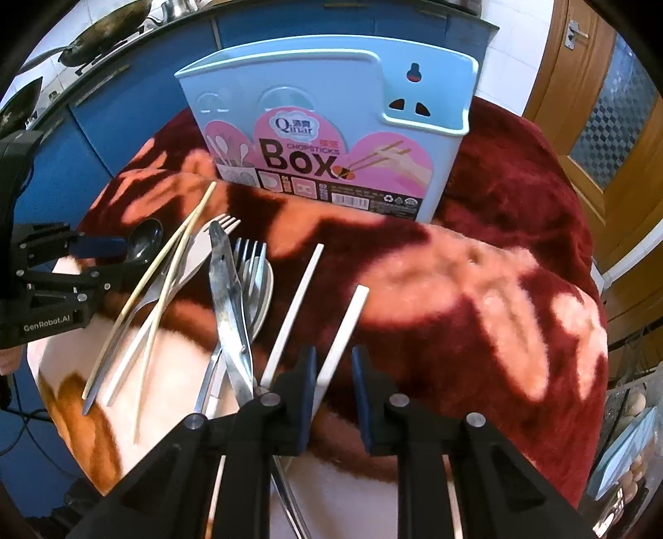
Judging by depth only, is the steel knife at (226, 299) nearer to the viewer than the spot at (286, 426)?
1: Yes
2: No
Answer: 2
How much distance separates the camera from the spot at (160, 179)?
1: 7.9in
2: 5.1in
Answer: 1
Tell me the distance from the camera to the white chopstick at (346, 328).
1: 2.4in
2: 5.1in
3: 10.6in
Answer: 2
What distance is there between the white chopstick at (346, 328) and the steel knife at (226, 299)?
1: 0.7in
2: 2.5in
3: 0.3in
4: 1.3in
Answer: 2
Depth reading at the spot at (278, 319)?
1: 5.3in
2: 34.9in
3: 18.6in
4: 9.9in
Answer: 1
